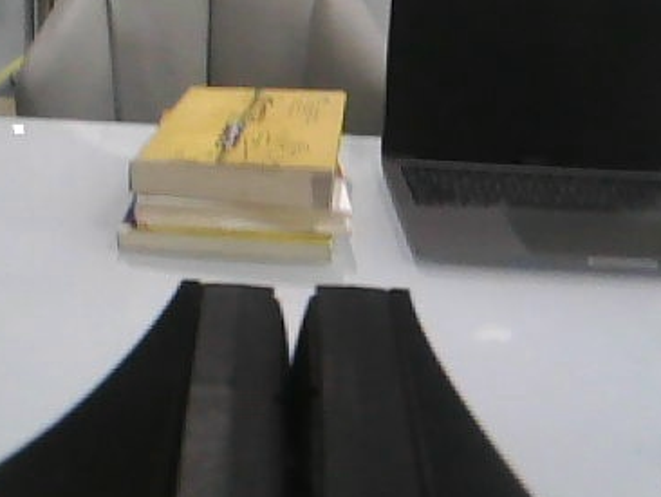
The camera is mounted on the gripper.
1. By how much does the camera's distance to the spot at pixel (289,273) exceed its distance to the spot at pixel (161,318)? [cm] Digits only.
50.9
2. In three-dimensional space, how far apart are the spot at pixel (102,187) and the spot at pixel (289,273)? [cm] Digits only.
21.0
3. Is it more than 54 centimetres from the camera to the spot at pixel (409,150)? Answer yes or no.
yes
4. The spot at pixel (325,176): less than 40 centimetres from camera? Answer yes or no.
no
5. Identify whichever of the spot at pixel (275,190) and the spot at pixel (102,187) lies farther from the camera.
spot at pixel (102,187)
